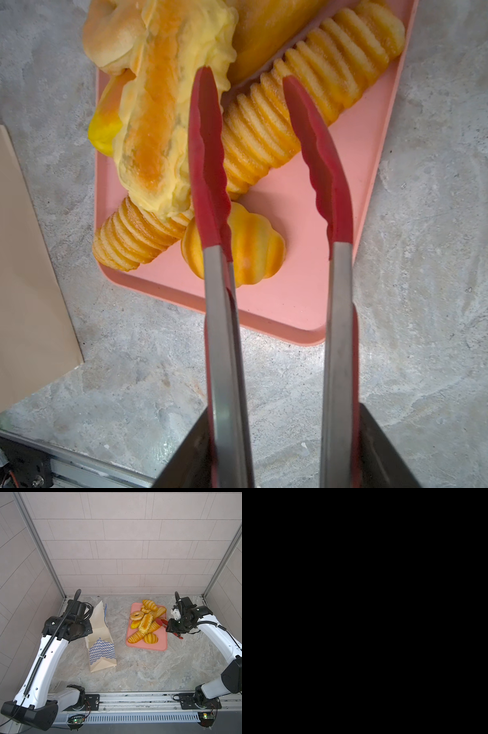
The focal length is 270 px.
nearest to cam (point (x=271, y=421)|point (x=29, y=95)): Point (x=271, y=421).
distance from camera to the ridged baguette @ (x=264, y=123): 0.214 m.
estimated depth of point (x=374, y=71): 0.185 m.
Euclidean distance the ridged baguette @ (x=264, y=123) to point (x=362, y=284): 0.150 m.
point (x=138, y=188) z distance from camera: 0.223 m.
depth of point (x=362, y=284): 0.229 m.
point (x=477, y=234) depth (from camera): 0.189 m.
